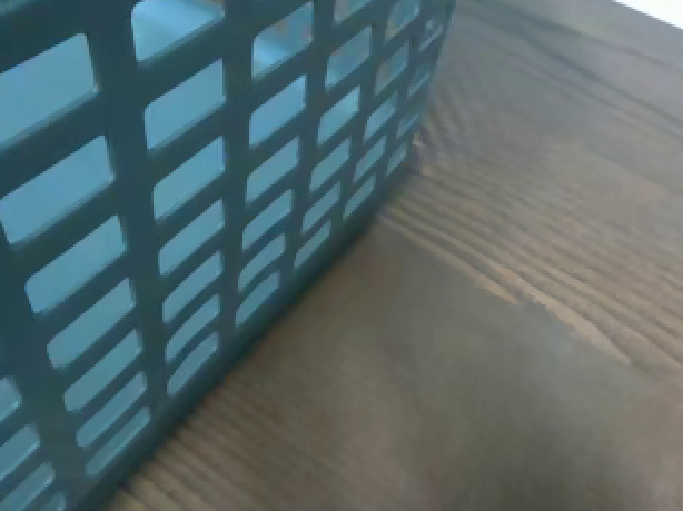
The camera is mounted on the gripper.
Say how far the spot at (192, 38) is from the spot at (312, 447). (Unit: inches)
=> 7.1 inches
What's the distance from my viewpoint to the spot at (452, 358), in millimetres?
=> 325 millimetres
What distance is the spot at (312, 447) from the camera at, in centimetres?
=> 29.2 centimetres
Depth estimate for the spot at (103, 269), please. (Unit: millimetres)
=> 175 millimetres
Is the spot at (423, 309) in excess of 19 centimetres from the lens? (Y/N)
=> Y
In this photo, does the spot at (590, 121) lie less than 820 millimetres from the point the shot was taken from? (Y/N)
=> Y
